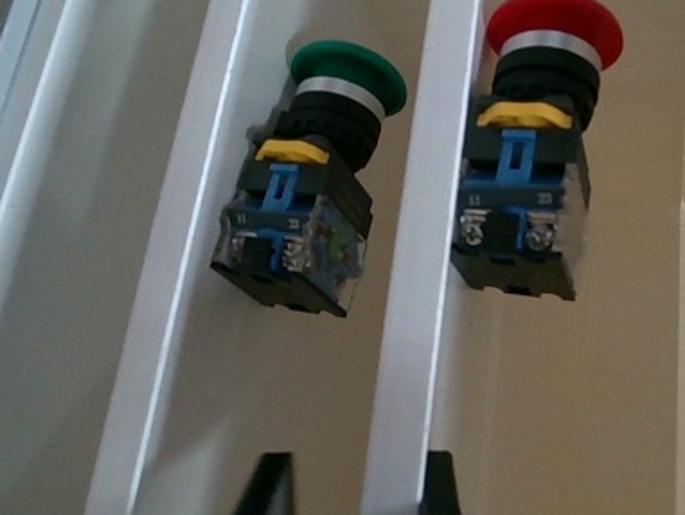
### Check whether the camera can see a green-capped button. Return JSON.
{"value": true}

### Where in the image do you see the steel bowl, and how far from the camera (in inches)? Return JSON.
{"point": null, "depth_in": null}

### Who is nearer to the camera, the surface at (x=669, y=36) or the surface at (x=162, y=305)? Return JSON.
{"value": "surface at (x=162, y=305)"}

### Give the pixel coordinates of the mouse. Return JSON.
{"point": null}

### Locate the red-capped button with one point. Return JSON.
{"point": [531, 148]}

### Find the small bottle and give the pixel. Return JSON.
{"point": null}

